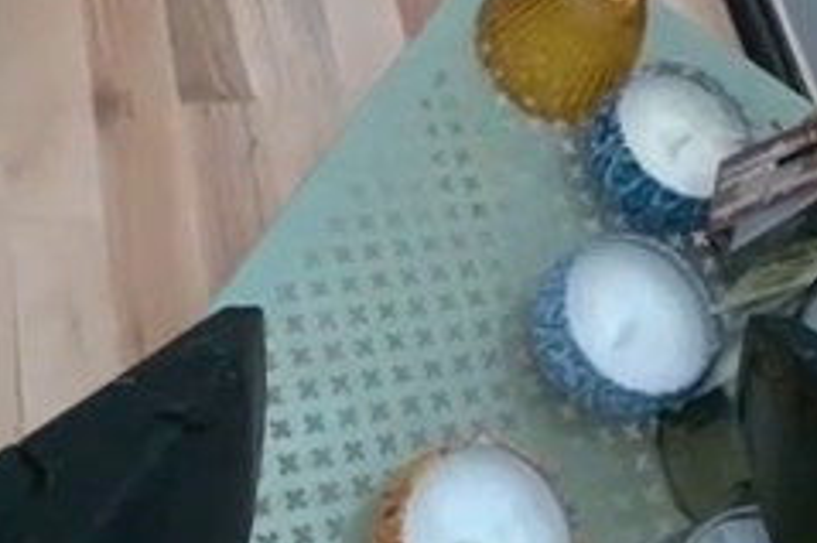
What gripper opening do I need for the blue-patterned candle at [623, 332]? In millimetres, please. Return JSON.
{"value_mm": 61}
